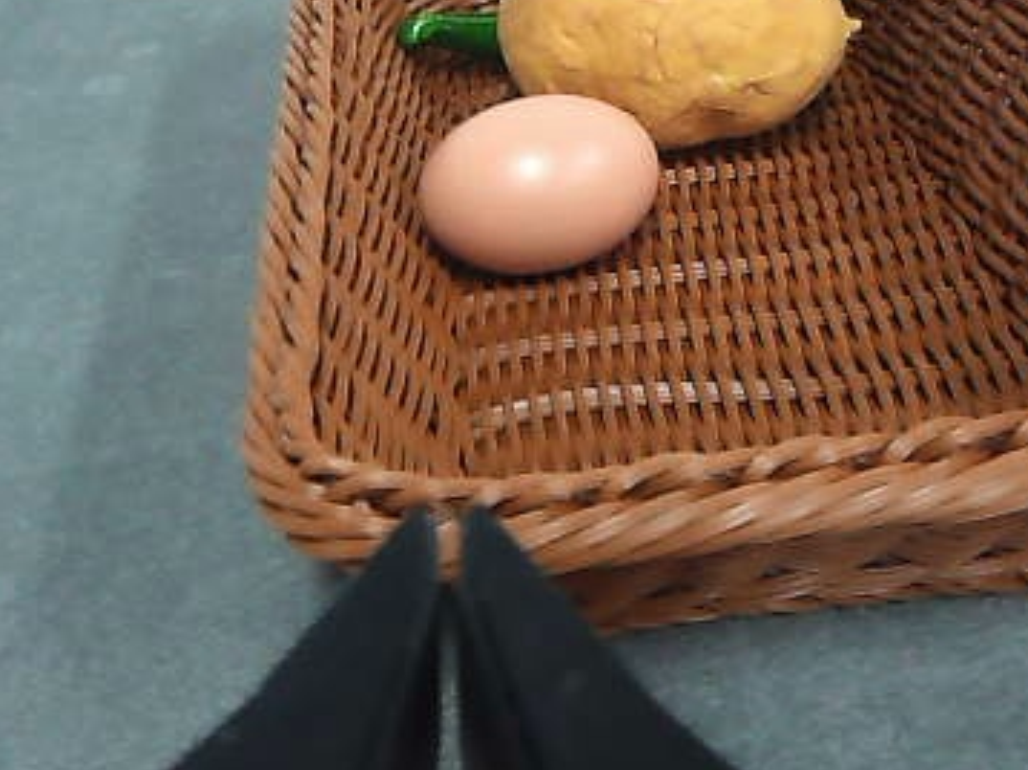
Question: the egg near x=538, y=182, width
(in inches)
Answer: 2.3 in

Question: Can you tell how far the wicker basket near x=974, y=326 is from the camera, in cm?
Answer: 29.8 cm

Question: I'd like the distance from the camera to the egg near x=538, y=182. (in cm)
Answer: 31.0 cm

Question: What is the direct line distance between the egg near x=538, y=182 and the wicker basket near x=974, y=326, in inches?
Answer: 4.1 in

